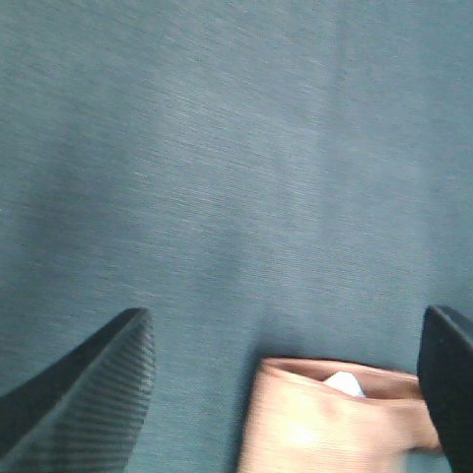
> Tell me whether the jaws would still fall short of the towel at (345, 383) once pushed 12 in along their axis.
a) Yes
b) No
b
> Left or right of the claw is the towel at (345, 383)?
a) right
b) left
a
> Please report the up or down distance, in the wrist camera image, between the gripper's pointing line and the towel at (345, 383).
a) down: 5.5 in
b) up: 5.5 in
a
